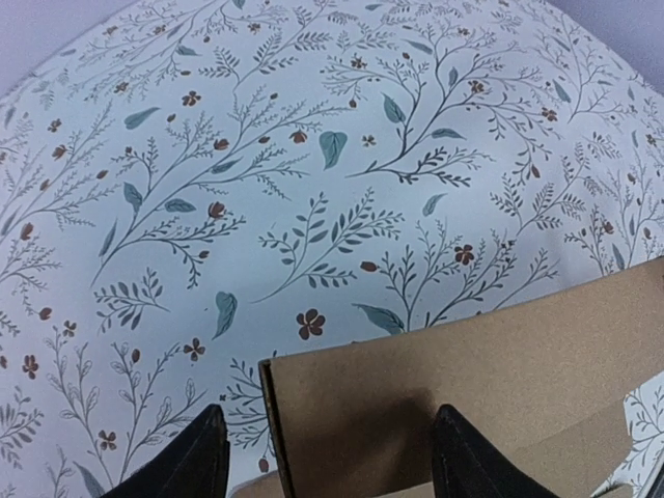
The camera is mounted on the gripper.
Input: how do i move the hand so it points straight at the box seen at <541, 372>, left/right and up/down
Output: Right by 70 mm and up by 6 mm
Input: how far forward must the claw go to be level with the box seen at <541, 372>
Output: 9 mm
